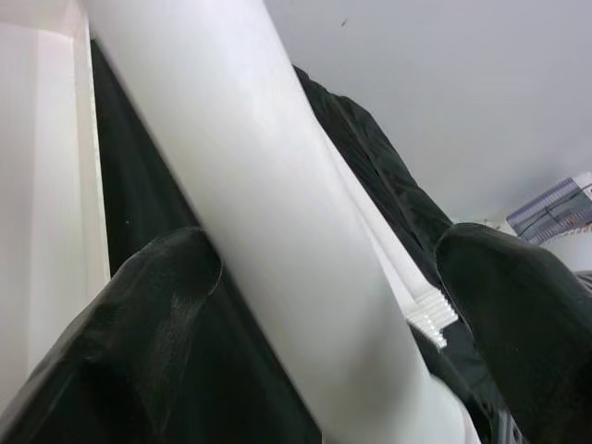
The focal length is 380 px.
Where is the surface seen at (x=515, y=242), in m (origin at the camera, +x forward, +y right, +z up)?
(0.079, 0.045, -0.004)

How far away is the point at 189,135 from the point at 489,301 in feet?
0.236

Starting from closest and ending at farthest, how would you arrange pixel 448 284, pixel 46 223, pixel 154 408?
1. pixel 154 408
2. pixel 448 284
3. pixel 46 223

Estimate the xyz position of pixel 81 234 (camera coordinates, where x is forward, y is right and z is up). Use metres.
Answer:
(0.223, -0.135, -0.008)

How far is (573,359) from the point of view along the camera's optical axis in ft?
0.194

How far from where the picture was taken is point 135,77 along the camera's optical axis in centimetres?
7.9

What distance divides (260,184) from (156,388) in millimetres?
43

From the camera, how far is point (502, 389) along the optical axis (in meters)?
0.076

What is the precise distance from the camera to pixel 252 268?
8.5 centimetres

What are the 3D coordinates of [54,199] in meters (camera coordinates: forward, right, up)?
(0.228, -0.156, 0.014)

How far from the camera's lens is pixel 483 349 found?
8.2cm

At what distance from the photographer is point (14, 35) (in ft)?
1.008

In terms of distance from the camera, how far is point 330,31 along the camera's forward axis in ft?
1.956

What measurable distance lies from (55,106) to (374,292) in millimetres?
306

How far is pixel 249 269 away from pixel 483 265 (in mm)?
51

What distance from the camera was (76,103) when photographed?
29.8cm

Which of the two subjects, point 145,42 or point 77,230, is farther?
point 77,230

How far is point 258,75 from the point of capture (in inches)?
3.01

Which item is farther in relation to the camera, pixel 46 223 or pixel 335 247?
pixel 46 223

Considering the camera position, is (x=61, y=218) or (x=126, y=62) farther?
(x=61, y=218)

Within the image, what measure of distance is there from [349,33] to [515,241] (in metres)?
0.622

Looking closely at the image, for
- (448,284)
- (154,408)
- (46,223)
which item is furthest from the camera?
(46,223)

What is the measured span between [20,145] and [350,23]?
517 millimetres
